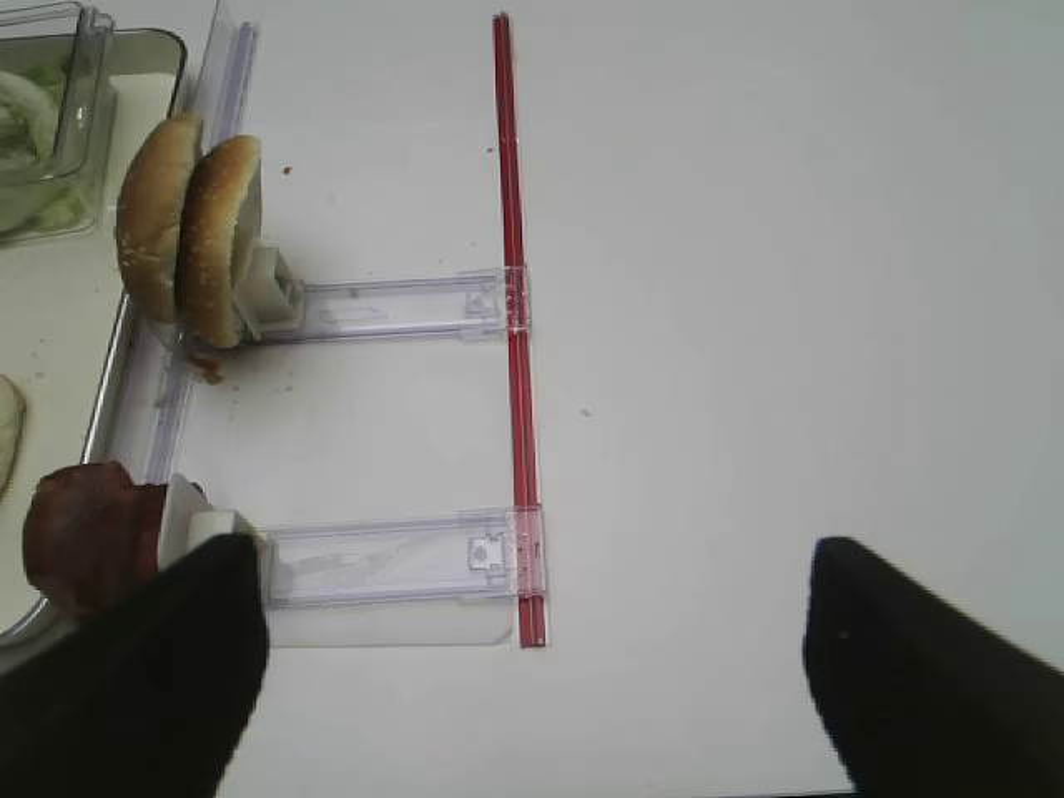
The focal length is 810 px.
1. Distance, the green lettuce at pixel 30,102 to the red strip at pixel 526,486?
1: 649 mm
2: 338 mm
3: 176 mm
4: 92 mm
2: 338 mm
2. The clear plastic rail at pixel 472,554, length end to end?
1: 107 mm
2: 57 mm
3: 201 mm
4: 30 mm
1: 107 mm
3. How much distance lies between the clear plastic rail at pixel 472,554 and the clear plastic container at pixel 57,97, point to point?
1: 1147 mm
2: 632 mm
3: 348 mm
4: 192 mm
3: 348 mm
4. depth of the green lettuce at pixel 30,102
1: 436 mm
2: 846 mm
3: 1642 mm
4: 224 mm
1: 436 mm
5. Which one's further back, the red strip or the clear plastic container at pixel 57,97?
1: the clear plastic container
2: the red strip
1: the clear plastic container
